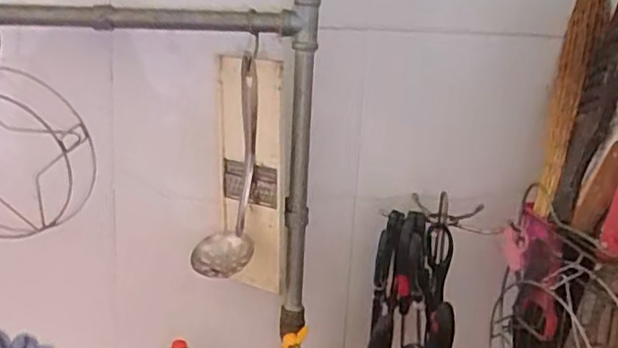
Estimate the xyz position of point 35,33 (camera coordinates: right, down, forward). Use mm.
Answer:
(-320, -164, 711)

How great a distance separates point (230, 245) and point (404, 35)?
0.330 m

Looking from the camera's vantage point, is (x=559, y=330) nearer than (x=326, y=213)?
Yes

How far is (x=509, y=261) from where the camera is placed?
0.770 metres

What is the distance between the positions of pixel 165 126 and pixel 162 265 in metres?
0.185

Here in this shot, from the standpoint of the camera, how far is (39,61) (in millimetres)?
724

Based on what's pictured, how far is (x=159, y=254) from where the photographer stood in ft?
2.660

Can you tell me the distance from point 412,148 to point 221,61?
2.145 ft

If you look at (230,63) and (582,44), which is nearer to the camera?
(230,63)

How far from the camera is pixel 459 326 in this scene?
0.860 m

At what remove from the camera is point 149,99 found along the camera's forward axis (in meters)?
0.764

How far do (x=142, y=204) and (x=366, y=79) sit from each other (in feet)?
1.364

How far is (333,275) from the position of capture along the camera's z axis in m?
0.828

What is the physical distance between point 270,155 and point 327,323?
0.912 ft

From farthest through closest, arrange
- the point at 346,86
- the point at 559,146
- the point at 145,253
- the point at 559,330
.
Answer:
the point at 346,86
the point at 145,253
the point at 559,146
the point at 559,330

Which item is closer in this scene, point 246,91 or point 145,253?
point 246,91

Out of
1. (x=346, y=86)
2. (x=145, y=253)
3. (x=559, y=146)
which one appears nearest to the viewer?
(x=559, y=146)

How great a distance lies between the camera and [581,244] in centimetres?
63.2

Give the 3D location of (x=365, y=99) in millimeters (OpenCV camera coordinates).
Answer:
(98, -130, 1091)

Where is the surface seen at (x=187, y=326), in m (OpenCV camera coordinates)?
(-0.159, 0.200, 0.817)

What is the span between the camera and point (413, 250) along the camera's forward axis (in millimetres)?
732

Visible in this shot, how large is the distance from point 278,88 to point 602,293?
37.2 cm

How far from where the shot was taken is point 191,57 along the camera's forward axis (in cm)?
71.3
